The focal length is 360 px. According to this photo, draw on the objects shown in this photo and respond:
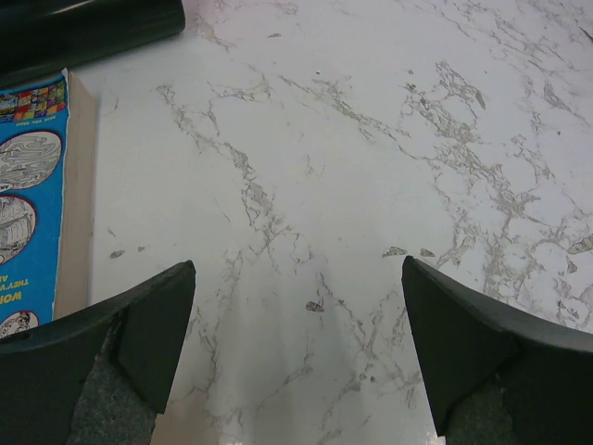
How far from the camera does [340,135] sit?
27.4cm

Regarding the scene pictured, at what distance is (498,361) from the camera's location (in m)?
0.078

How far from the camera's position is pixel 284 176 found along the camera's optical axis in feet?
0.837

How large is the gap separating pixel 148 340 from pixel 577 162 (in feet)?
1.016

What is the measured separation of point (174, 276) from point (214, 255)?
0.099 m

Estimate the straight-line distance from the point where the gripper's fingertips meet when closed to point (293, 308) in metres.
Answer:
0.069

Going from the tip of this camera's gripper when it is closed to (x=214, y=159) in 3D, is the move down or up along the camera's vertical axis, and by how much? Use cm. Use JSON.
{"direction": "up", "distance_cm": 6.4}

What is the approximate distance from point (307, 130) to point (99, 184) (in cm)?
15.2

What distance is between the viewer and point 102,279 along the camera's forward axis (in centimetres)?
21.6

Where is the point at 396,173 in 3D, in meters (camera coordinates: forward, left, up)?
(0.259, -0.067, 0.036)

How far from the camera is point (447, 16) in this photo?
35.0 cm

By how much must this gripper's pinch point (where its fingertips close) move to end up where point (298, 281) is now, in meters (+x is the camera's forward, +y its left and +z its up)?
(0.070, 0.000, -0.016)

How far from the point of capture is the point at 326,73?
30.6 cm

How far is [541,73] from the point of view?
1.030 ft

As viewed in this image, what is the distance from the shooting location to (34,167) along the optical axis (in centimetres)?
22.3

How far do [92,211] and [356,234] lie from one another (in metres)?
0.174

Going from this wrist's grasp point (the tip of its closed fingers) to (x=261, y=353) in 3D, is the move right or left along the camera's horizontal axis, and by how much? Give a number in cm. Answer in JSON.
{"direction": "left", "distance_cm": 2.0}

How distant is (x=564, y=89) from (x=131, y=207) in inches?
14.12

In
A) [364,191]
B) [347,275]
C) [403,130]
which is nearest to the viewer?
[347,275]

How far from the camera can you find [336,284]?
0.219m

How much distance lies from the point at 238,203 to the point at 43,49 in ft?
0.632

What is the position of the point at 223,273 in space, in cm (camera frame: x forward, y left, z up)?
(22.1, 4.7, -3.0)

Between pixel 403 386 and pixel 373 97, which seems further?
pixel 373 97

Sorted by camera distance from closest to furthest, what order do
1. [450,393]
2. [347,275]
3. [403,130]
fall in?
[450,393]
[347,275]
[403,130]

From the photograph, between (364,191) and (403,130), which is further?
(403,130)

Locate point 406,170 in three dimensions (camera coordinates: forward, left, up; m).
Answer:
(0.261, -0.075, 0.039)

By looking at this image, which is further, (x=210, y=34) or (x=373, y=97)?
(x=210, y=34)
